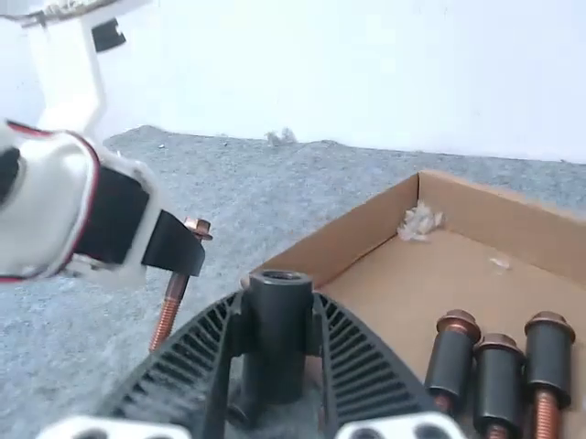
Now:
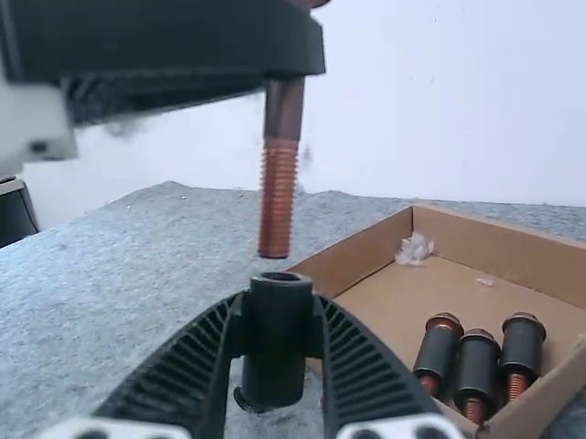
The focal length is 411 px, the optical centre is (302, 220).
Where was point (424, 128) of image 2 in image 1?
[432, 71]
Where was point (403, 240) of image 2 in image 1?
[407, 212]
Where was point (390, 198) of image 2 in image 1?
[390, 151]
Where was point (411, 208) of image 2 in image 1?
[417, 175]
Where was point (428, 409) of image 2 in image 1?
on the gripper
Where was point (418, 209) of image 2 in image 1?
[425, 177]
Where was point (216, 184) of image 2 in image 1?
[197, 130]
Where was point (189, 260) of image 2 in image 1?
hidden
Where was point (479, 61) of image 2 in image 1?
out of view
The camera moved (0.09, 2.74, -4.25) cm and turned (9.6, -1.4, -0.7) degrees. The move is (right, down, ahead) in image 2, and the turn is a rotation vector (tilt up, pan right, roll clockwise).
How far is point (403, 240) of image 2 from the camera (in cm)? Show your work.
In image 1: (407, 212)
Lens distortion: small
With the camera's turn undone = (407, 212) rotated by (-9.6, 1.4, 0.7) degrees = (419, 283)
Parallax in y = 283 − 240 = 43 px
Pixels from centre = 283 − 220 = 63 px
Depth = (focal length × move down − pixels from centre × move ahead) ÷ parallax = (411 × 2.74 − 63 × (-4.25)) ÷ 43 = (1126.14 − (-267.75)) ÷ 43 = 1393.89 ÷ 43 = 32.4 cm
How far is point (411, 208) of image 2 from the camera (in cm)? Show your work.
In image 1: (417, 175)
Lens distortion: small
With the camera's turn undone = (417, 175) rotated by (-9.6, 1.4, 0.7) degrees = (428, 245)
Parallax in y = 245 − 208 = 37 px
Pixels from centre = 245 − 220 = 25 px
Depth = (focal length × move down − pixels from centre × move ahead) ÷ parallax = (411 × 2.74 − 25 × (-4.25)) ÷ 37 = (1126.14 − (-106.25)) ÷ 37 = 1232.39 ÷ 37 = 33.3 cm
